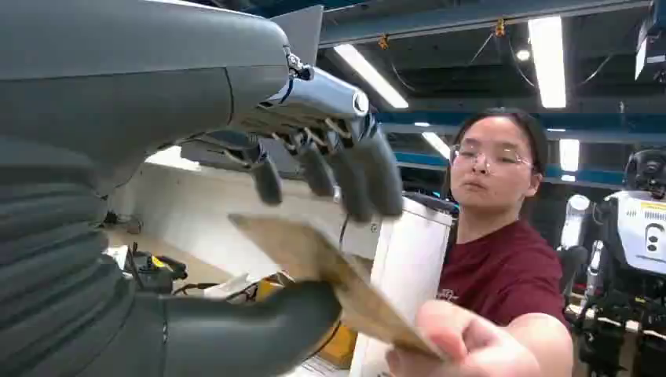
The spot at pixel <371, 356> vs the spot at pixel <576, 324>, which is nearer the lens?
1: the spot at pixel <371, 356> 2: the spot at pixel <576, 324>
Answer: 1
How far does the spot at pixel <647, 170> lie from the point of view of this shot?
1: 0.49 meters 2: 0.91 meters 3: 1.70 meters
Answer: 3
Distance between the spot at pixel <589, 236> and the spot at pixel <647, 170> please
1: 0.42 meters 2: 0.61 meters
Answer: 1
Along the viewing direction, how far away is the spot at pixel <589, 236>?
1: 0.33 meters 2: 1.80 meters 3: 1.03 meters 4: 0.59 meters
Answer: 2
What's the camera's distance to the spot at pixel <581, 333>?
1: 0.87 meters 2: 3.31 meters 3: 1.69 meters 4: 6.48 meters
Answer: 3
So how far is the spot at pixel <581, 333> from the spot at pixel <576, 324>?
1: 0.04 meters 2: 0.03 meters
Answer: 1
